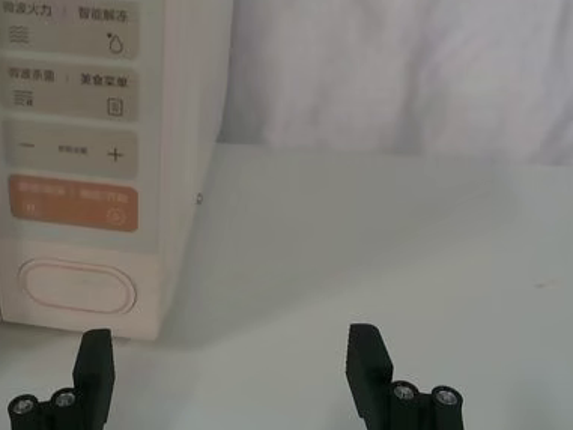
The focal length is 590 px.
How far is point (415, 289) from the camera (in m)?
0.36
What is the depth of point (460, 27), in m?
0.56
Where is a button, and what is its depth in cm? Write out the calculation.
Pixel: (54, 283)
Edge pixels: (20, 279), (135, 294)
Apparent span = sqrt((135 - 20)^2 + (294 - 279)^2) = 116 px
Real span ≈ 5.6 cm
Depth = focal length * real span / apparent span = 590 * 5.6 / 116 = 28.5 cm
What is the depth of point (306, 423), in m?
0.27
